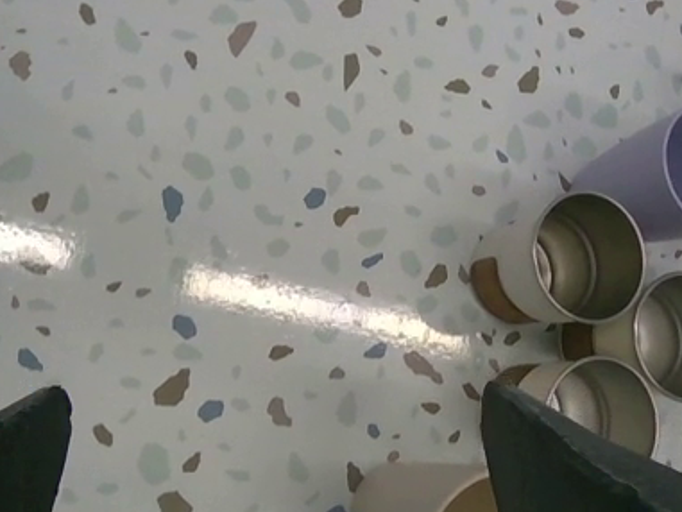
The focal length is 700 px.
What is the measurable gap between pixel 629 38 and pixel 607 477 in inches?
20.70

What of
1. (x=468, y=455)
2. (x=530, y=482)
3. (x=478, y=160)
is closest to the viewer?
(x=530, y=482)

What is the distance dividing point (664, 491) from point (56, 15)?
41.9 centimetres

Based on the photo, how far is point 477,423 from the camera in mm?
455

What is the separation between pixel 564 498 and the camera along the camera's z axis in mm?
101

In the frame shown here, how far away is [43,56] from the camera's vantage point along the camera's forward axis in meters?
0.40

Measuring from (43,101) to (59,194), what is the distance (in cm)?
5.5

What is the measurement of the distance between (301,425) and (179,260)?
0.402 feet

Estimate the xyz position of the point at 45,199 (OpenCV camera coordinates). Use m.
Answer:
(-0.168, -0.032, 0.390)

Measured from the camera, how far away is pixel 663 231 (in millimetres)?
430

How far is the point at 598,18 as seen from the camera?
1.760 ft

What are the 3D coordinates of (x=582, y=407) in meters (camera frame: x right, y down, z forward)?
(0.155, 0.097, 0.450)

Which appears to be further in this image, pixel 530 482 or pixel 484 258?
pixel 484 258

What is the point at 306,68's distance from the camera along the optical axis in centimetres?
45.3

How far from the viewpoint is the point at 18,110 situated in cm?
39.2

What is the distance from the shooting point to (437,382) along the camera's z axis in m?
0.45

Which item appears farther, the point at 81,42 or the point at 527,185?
the point at 527,185

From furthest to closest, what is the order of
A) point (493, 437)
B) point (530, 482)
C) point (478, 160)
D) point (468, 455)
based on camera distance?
1. point (478, 160)
2. point (468, 455)
3. point (493, 437)
4. point (530, 482)

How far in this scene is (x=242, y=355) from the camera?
0.41m

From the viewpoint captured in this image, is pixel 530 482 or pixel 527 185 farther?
pixel 527 185

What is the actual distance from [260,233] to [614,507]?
13.95 inches

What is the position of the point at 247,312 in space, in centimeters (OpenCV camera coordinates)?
(-5.6, 3.4, 41.7)

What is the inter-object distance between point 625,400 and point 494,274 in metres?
0.11
